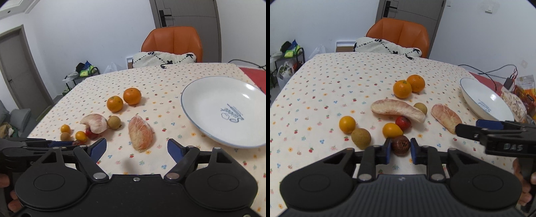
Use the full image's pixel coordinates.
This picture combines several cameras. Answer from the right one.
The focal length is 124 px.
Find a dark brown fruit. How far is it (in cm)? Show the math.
Position in the image: (400, 145)
Edge pixels: (400, 135), (400, 156)
Size in pixels = 156 - 135 = 21 px
True size ≈ 2.7 cm
Depth = focal length * true size / size in pixels = 124 * 2.7 / 21 = 15.9 cm
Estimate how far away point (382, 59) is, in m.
0.414
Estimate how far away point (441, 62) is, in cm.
55.8
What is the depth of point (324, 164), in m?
0.063
